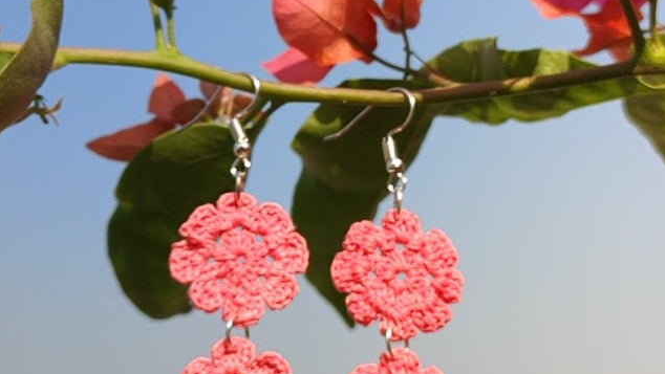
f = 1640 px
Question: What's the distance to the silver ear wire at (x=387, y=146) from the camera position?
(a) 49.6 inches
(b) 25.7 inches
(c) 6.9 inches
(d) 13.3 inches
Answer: (d) 13.3 inches

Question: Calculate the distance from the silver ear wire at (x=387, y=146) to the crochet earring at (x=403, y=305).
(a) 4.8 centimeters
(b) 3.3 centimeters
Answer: (b) 3.3 centimeters

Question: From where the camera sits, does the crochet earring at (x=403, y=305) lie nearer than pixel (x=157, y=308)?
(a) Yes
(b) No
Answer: (a) Yes

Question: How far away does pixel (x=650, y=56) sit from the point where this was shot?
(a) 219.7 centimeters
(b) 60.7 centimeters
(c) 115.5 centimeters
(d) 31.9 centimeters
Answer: (d) 31.9 centimeters

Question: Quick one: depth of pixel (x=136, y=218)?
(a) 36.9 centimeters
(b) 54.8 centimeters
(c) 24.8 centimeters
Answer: (a) 36.9 centimeters

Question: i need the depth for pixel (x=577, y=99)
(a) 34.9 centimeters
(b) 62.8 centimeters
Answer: (a) 34.9 centimeters

